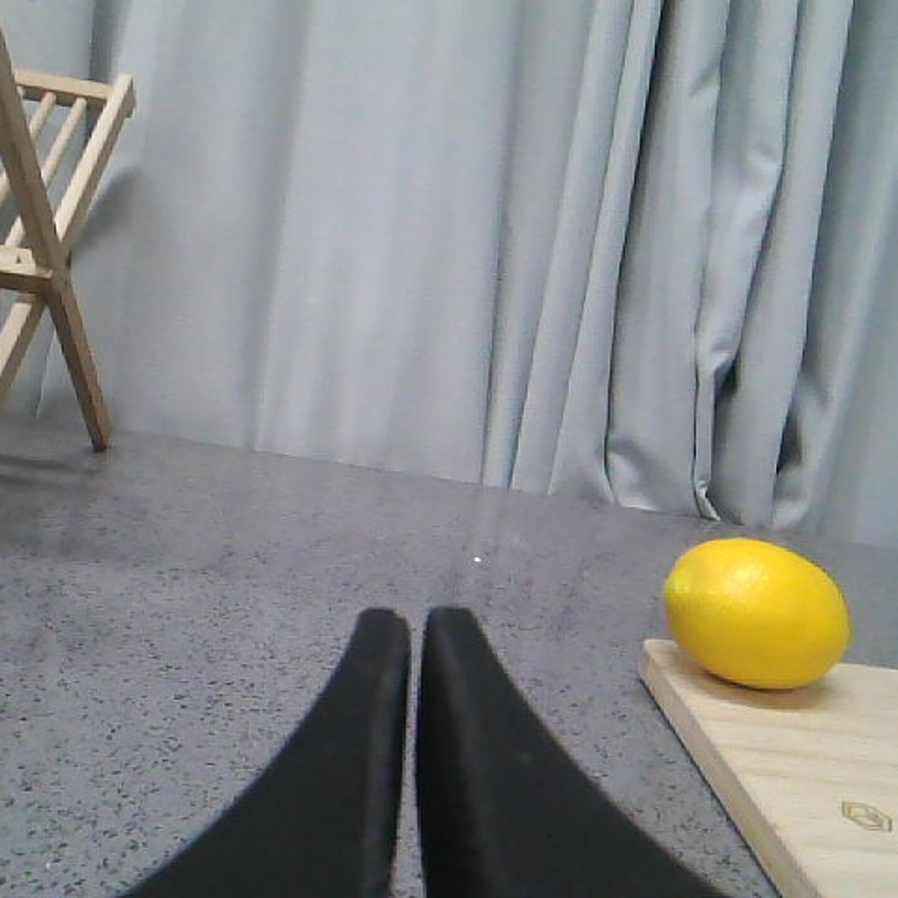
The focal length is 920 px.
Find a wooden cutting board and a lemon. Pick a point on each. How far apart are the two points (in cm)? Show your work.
Wooden cutting board: at (863, 781), depth ≈ 35.2 cm
Lemon: at (756, 612), depth ≈ 38.8 cm
Gap across the image ≈ 6.1 cm
Depth gap = 38.8 - 35.2 = 3.6 cm
Straight-line distance = √(gap across the image² + depth gap²) = √(6.1² + 3.6²) = 7.1 cm
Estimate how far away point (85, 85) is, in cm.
66.1
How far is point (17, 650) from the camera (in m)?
0.383
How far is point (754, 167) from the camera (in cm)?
72.8
